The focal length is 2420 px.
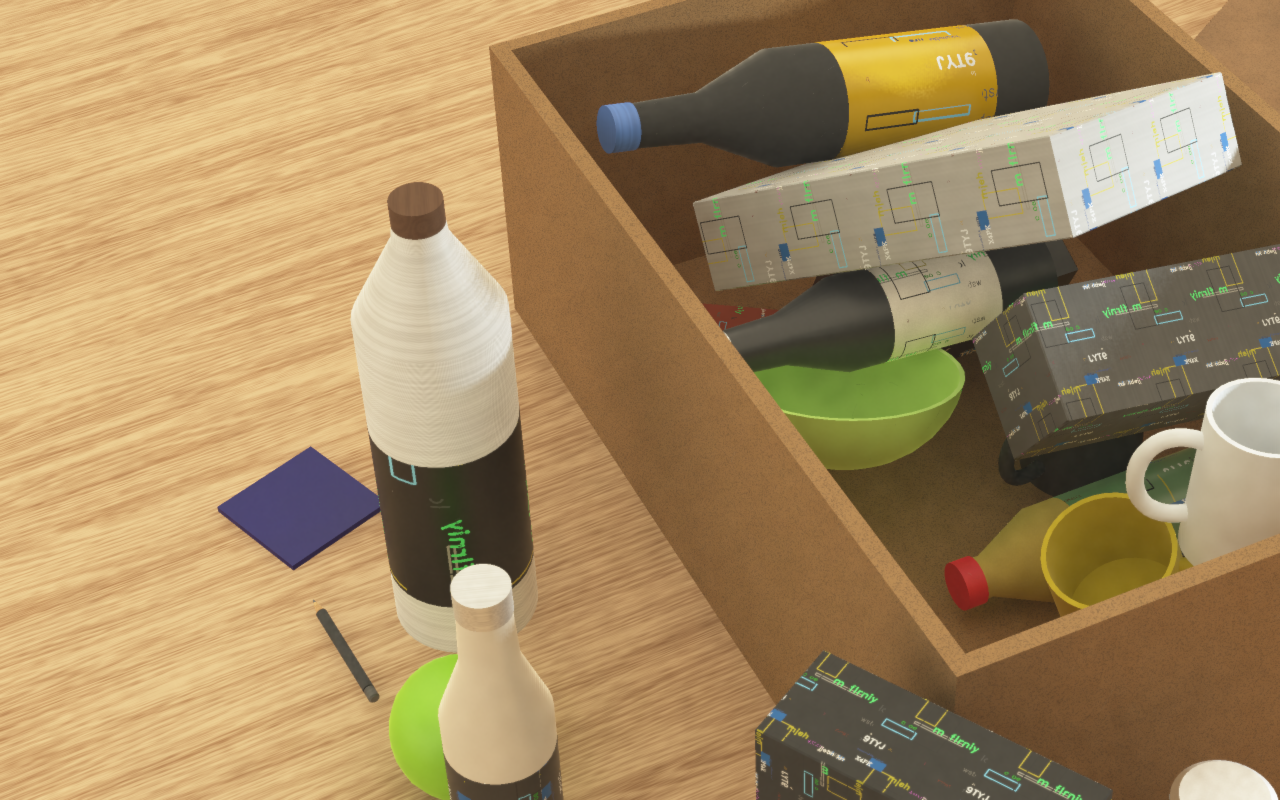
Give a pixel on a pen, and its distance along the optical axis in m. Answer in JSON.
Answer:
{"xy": [346, 653], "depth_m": 1.458}

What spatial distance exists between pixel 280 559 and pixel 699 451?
296 mm

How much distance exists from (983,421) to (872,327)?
0.176m

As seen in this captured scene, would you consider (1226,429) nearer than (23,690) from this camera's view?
Yes

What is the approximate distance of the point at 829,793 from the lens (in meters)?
1.124

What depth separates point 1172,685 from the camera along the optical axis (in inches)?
48.37

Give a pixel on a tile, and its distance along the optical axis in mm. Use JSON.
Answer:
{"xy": [301, 507], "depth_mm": 1557}

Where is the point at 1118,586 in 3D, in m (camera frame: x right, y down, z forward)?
(0.281, 0.110, 1.423)

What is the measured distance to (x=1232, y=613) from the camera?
121.1cm

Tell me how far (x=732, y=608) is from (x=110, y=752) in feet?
1.232

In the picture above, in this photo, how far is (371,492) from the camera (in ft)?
5.134

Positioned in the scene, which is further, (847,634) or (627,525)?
(627,525)

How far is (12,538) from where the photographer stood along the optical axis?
155.3cm

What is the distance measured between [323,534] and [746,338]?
12.09 inches

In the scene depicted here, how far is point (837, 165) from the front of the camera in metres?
1.501

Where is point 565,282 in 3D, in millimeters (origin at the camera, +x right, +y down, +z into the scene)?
(-48, -76, 1562)

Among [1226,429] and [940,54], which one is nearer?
[1226,429]

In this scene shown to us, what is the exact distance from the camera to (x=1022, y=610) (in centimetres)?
146.7

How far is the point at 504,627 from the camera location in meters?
1.191
